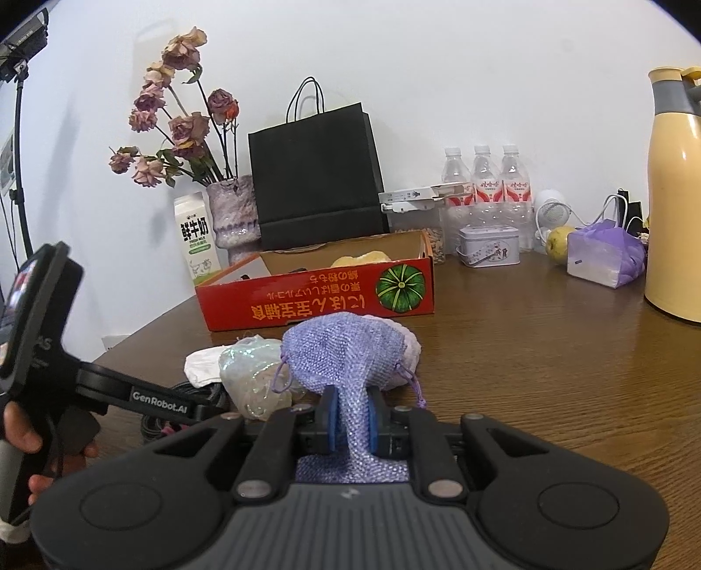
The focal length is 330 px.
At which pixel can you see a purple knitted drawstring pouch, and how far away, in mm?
(342,355), 152 mm

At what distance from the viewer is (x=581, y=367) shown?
227 mm

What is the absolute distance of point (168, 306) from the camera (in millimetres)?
925

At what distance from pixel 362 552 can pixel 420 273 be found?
346 millimetres

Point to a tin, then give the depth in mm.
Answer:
(489, 245), 523 mm

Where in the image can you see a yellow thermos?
[675,193]

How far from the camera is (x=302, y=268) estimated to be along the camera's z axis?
0.626 m

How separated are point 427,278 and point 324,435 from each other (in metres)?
0.305

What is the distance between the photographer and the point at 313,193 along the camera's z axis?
0.588m

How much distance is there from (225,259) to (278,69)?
48.6cm

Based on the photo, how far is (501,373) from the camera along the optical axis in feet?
0.820

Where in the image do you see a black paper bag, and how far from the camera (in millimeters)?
[316,179], 577 millimeters

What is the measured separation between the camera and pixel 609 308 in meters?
0.307

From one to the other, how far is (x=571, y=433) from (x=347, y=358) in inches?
6.27

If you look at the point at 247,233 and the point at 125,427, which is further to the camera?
the point at 247,233

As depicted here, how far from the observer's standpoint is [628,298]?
318 mm

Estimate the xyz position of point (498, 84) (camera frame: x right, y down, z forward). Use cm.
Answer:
(31.1, -49.1, 50.7)

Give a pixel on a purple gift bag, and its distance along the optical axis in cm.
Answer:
(604, 259), 36.0 cm

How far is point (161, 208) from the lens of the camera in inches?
31.48

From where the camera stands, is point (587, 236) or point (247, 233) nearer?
point (587, 236)

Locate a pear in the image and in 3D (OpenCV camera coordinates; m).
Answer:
(559,241), at (0.346, -0.125, 0.454)

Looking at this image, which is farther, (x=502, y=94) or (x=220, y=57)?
(x=220, y=57)

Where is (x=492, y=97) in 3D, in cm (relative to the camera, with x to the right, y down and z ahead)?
(29.6, -46.1, 52.3)
